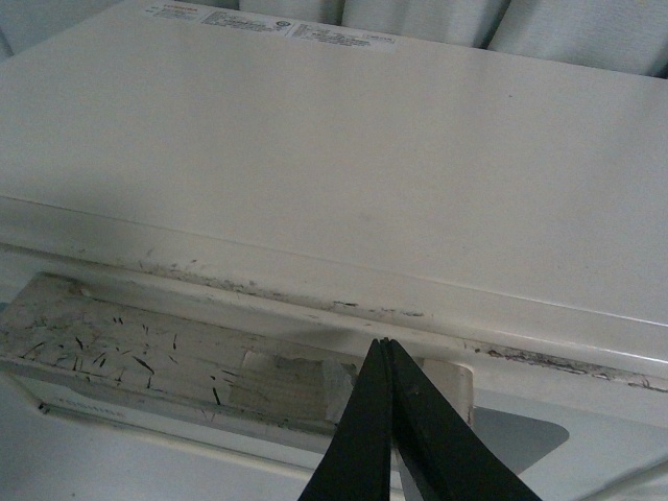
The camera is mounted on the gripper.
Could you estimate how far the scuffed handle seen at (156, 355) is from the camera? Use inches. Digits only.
4.2
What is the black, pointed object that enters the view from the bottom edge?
It appears to be a part of the gripper to which the camera is attached.
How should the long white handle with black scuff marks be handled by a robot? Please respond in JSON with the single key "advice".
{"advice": "Grip the handle firmly around the bar and move it slowly and steadily, without scraping its surface further."}
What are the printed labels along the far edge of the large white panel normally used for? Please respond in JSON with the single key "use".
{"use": "providing printed information or notices to the user"}
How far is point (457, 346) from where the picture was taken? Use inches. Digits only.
4.2
